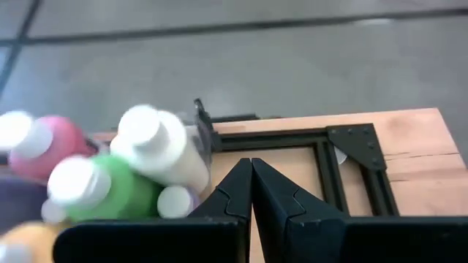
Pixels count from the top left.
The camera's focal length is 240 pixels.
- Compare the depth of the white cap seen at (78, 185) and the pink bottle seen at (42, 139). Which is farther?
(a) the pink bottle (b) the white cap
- a
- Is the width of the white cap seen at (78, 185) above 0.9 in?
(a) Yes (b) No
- a
